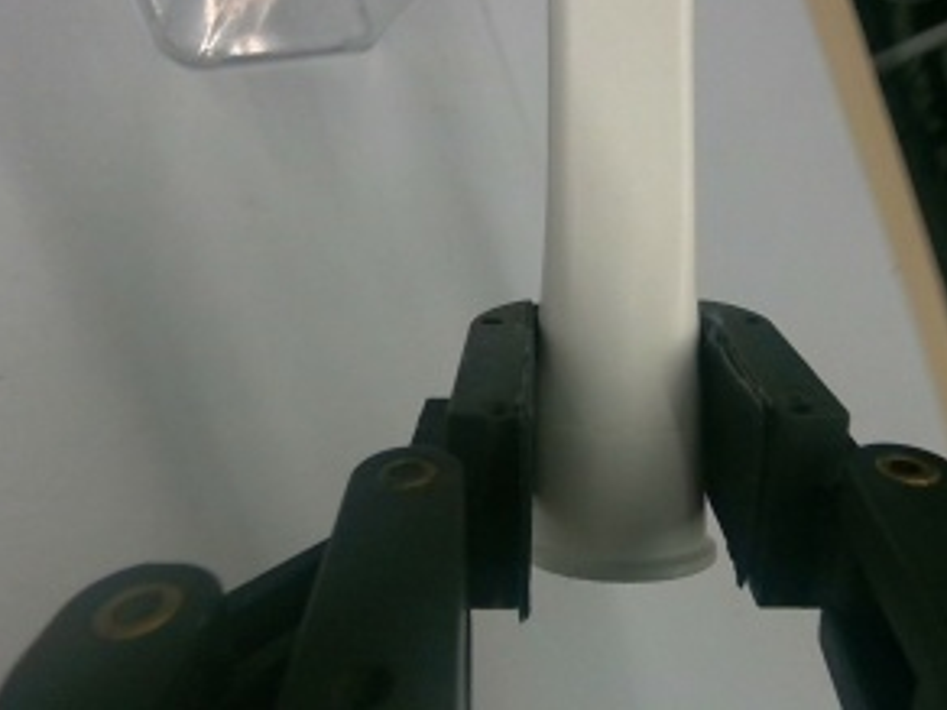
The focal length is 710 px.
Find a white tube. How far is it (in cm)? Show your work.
Location: (621, 500)
Edge pixels: (546, 256), (692, 256)
Span in the image = 692 - 546 = 146 px
True span ≈ 2.0 cm
Depth = focal length × true span / span in the image = 710 × 2.0 / 146 = 9.7 cm
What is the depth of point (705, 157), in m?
0.286
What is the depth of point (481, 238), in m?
0.217
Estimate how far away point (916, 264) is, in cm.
41.9
